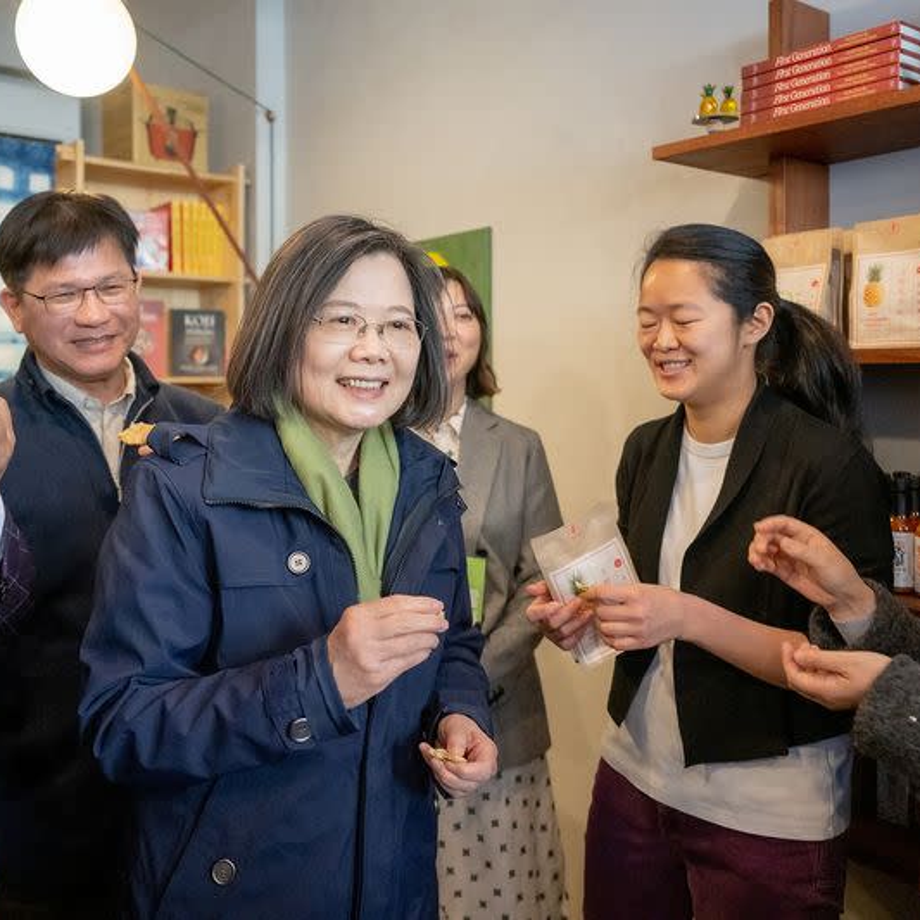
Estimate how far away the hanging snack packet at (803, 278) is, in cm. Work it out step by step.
Edges: (839, 229), (839, 329)
Real size ≈ 21.9 cm
Size in the image = 329 − 229 = 100 px
Focal length ≈ 1010 px
Depth = focal length × real size ÷ size in the image = 1010 × 21.9 ÷ 100 = 221.2 cm
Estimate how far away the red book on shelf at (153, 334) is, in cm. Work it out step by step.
Edges: (159, 300), (159, 379)
Real size ≈ 37.2 cm
Size in the image = 379 − 300 = 79 px
Depth = focal length × real size ÷ size in the image = 1010 × 37.2 ÷ 79 = 475.6 cm
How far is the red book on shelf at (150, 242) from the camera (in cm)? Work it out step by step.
Edges: (149, 208), (159, 273)
Real size ≈ 31.5 cm
Size in the image = √((159 − 149)² + (273 − 208)²) = 66 px
Depth = focal length × real size ÷ size in the image = 1010 × 31.5 ÷ 66 = 482.0 cm
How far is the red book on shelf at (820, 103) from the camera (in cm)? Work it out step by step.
Edges: (741, 120), (907, 80)
Real size ≈ 36.4 cm
Size in the image = √((907 − 741)² + (120 − 80)²) = 171 px
Depth = focal length × real size ÷ size in the image = 1010 × 36.4 ÷ 171 = 215.0 cm
